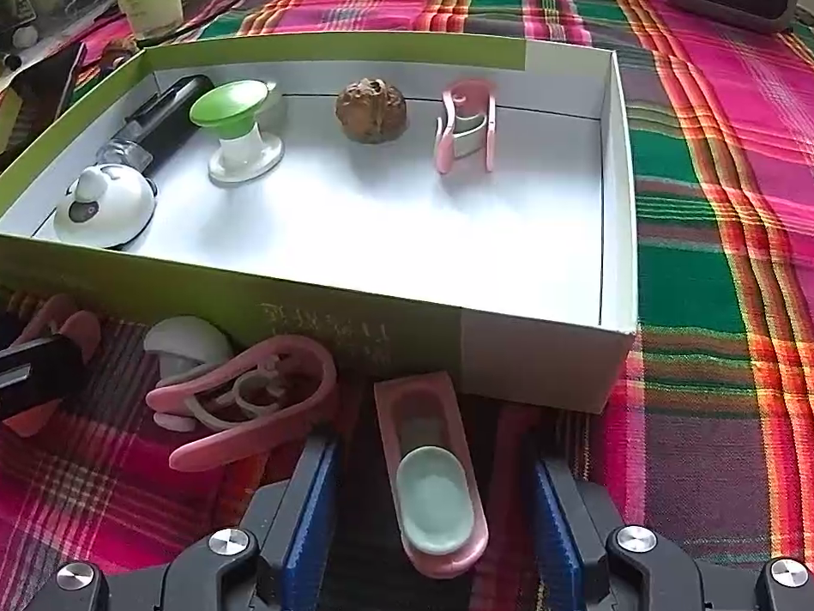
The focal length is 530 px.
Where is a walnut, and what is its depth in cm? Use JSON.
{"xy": [369, 110], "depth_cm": 19.4}
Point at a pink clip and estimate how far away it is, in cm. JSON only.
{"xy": [283, 365], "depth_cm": 12.8}
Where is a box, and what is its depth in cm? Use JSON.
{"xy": [497, 280], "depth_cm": 16.1}
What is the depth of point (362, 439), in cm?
13.2
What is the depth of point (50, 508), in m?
0.12
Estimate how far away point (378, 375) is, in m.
0.14
